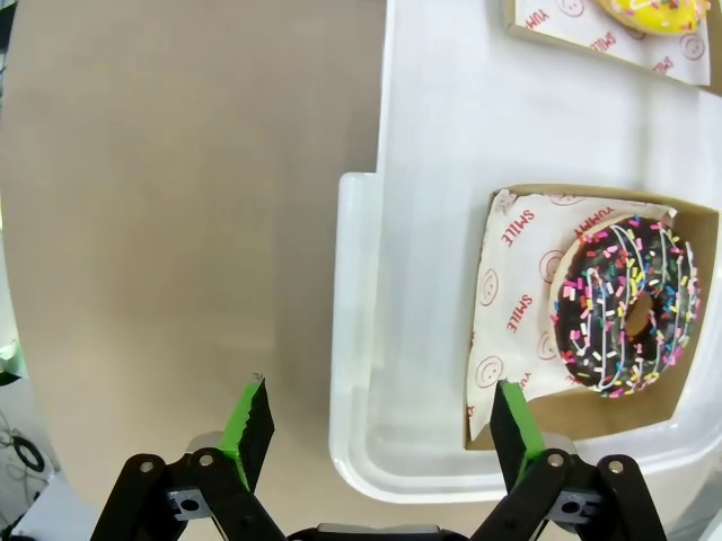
Question: What's the camera's distance to the sprinkled donut at [626, 310] (centimetres)? Tell me briefly.
Answer: 17.6 cm.

Question: Find the distance between the spot at [502, 231] and the camera. Report lengths in centimetres. Answer in a sentence.
Answer: The spot at [502, 231] sits about 19.0 cm away.

Question: So how far away from us is the spot at [482, 363] in this picture (centimetres)? Tell me briefly.
Answer: Around 19.6 cm.

Question: Between the spot at [88, 249] and the spot at [349, 220], which is at greater depth? Tell me briefly.
Answer: the spot at [88, 249]

Question: Please report the distance between the lens and the spot at [202, 103]. Report lengths in centimetres. Tell me briefly.
Answer: Depth: 18.5 cm.

Question: Tell me the distance between the camera and the spot at [507, 343]. Report lengths in centimetres. Answer in a sentence.
Answer: The spot at [507, 343] sits about 20.2 cm away.

